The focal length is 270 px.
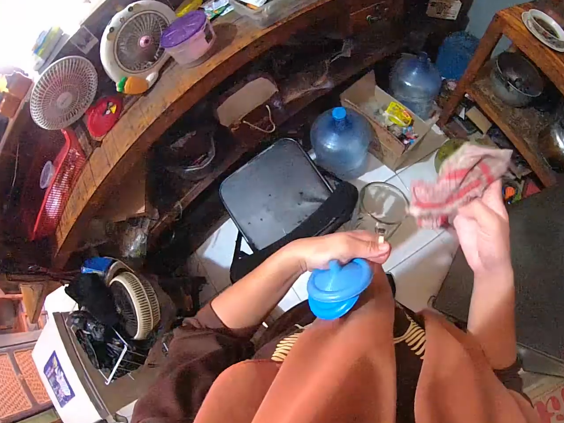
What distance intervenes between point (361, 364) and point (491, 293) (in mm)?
187

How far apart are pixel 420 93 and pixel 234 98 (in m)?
1.02

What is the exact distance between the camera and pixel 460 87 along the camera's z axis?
3.315ft

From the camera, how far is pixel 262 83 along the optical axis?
141.0cm

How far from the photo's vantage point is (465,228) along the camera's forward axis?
10.00 inches

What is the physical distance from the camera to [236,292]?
0.35m

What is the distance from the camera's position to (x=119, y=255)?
3.668 ft

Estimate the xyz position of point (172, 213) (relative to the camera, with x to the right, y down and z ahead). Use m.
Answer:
(-0.491, 0.002, 1.149)

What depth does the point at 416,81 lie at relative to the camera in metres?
1.21

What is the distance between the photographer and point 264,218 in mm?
1087

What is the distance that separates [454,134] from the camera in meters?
1.30

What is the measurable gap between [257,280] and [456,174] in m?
0.27

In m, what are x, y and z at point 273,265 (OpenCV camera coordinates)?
(-0.012, 0.068, 0.342)

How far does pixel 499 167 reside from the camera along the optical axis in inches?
8.89

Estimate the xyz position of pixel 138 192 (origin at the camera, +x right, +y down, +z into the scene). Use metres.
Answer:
(-0.599, -0.087, 1.009)
